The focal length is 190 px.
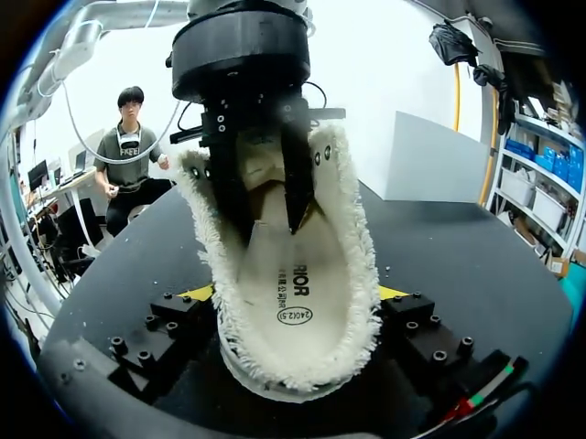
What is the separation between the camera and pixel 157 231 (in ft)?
0.61

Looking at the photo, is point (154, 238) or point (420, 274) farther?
point (154, 238)

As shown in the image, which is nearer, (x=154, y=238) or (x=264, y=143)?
(x=264, y=143)

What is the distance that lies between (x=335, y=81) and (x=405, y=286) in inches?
59.18

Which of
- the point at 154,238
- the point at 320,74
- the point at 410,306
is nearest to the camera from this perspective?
the point at 410,306

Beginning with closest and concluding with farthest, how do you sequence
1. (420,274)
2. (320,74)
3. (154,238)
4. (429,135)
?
(420,274)
(154,238)
(429,135)
(320,74)

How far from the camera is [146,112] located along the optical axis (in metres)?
1.17

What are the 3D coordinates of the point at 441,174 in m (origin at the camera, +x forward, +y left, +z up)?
(0.265, -0.264, 0.078)

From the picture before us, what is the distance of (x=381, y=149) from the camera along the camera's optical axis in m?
0.27

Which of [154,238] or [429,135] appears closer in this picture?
[154,238]

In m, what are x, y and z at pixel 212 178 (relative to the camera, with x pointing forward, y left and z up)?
(0.138, 0.063, 0.030)

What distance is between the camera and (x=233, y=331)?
0.07m

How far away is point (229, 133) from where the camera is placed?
0.404 ft

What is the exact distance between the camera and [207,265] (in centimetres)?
14.4

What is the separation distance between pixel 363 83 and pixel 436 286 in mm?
1414

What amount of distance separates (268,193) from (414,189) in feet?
0.81

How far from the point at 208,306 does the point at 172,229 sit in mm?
156

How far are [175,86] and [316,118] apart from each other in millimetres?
103

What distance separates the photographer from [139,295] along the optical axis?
106 millimetres

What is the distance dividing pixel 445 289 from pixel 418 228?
0.341ft

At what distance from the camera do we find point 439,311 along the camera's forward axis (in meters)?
0.10

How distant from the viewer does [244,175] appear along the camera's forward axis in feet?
0.50

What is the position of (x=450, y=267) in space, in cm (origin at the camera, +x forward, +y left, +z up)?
(13.8, -15.4, -4.9)
